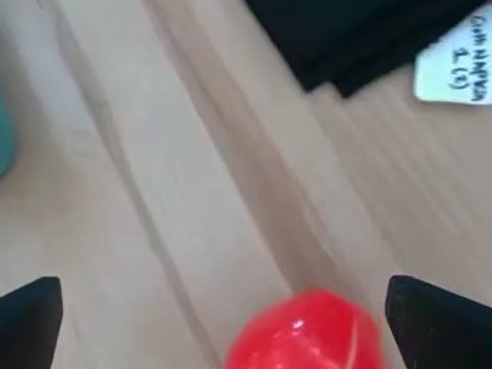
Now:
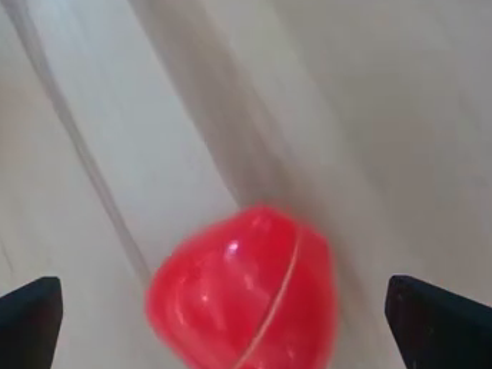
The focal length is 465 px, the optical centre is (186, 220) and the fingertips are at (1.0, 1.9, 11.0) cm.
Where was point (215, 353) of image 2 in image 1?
out of view
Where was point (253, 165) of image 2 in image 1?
[303, 254]
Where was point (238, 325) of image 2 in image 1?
out of view
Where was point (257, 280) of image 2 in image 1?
[323, 354]
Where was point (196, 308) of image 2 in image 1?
out of view
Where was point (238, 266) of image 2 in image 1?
[306, 342]
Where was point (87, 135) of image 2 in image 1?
[157, 222]
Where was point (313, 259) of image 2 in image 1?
[369, 339]
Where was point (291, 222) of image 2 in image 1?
[347, 306]
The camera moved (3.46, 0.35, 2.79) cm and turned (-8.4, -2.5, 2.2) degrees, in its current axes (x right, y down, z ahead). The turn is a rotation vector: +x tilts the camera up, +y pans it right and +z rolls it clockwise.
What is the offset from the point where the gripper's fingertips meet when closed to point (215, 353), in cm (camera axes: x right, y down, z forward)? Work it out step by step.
Same point in image 1: out of view, so can't triangulate
Depth ≈ 12.6 cm
Right of the camera = (x − centre x) × depth / focal length = (215 − 186) × 12.6 / 465 = 0.8 cm
Down from the camera = (y − centre y) × depth / focal length = (353 − 220) × 12.6 / 465 = 3.6 cm
Offset = (right, down, depth) − fingertips = (0.8, 3.6, 12.6) − (1.0, 1.9, 11.0) = (-0.2, 1.7, 1.6) cm
Would the fingertips close on that exact spot? no
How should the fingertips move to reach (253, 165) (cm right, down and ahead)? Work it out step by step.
Same point in image 1: (303, 254)
Lens distortion: small
Without the rotation = (303, 254) rotated by (8.4, 2.5, -2.2) degrees = (325, 181)
Shift in x = 325 − 253 = 72 px
Pixels from centre = 325 − 186 = 139 px
Depth = (focal length × move right − pixels from centre × move ahead) / shift = (465 × 3.46 − 139 × 2.79) / 72 = (1608.9 − 387.81) / 72 = 1221.09 / 72 = 17.0 cm
Right of the camera = (x − centre x) × depth / focal length = (253 − 186) × 17.0 / 465 = 2.4 cm
Down from the camera = (y − centre y) × depth / focal length = (165 − 220) × 17.0 / 465 = -2.0 cm
Offset = (right, down, depth) − fingertips = (2.4, -2.0, 17.0) − (1.0, 1.9, 11.0) = (1.4, -3.9, 6.0) cm
Would the fingertips close on that exact spot? no
